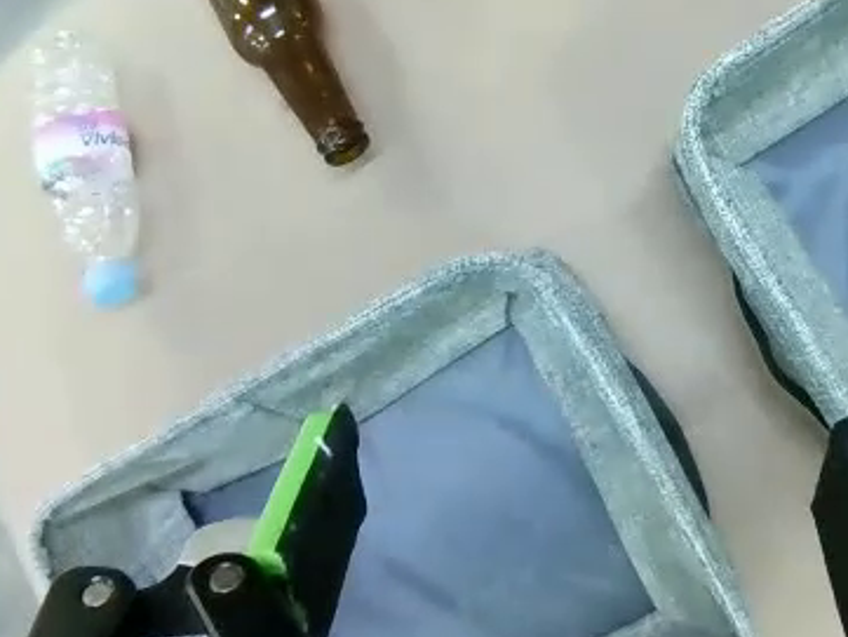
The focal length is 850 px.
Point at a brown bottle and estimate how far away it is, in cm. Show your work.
Location: (271, 19)
Endpoints: (231, 46), (315, 3)
Size in pixels = √((315 − 231)² + (46 − 3)²) = 94 px
True size ≈ 5.1 cm
Distance from the camera = focal length × true size ÷ size in pixels = 850 × 5.1 ÷ 94 = 46.1 cm
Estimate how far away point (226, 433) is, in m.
0.365
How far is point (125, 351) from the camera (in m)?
0.469
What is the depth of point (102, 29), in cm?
50.5
